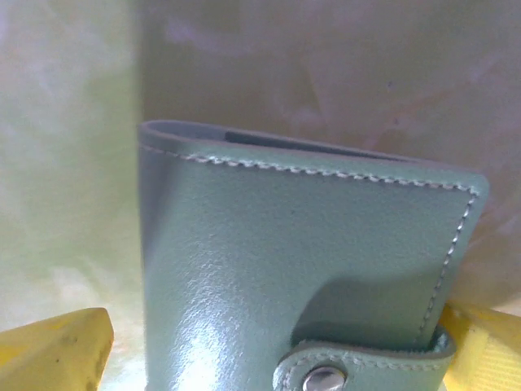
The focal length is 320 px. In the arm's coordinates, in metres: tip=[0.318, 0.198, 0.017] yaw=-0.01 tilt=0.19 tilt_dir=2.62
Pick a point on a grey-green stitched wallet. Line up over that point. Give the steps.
Grey-green stitched wallet: at (294, 261)
Going straight down, the gripper lands at: (268, 320)
Offset right in the picture ≈ 0.009 m
Offset up in the picture ≈ 0.030 m
Picture right, in the arm's axes = (cos(yaw), sin(yaw)) = (cos(-0.01), sin(-0.01)) = (1.000, -0.010)
Picture up, in the arm's axes = (-sin(yaw), cos(yaw)) = (0.010, 1.000)
Move = offset right · picture right + offset up · picture up = 0.009 · (1.000, -0.010) + 0.030 · (0.010, 1.000) = (0.009, 0.030) m
Goal = tip + move = (0.318, 0.198) + (0.009, 0.030) = (0.327, 0.228) m
Length of the move = √(0.009² + 0.030²) = 0.031 m
Already lined up (within 0.02 m)? 0.031 ≥ 0.02, so no
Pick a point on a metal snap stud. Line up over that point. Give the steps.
Metal snap stud: at (324, 378)
Going straight down, the gripper lands at: (268, 320)
Offset right in the picture ≈ 0.016 m
Offset up in the picture ≈ 0.003 m
Picture right, in the arm's axes = (cos(yaw), sin(yaw)) = (cos(-0.01), sin(-0.01)) = (1.000, -0.010)
Picture up, in the arm's axes = (-sin(yaw), cos(yaw)) = (0.010, 1.000)
Move = offset right · picture right + offset up · picture up = 0.016 · (1.000, -0.010) + 0.003 · (0.010, 1.000) = (0.016, 0.003) m
Goal = tip + move = (0.318, 0.198) + (0.016, 0.003) = (0.334, 0.201) m
Length of the move = √(0.016² + 0.003²) = 0.016 m
Already lined up (within 0.02 m)? 0.016 < 0.02, so yes
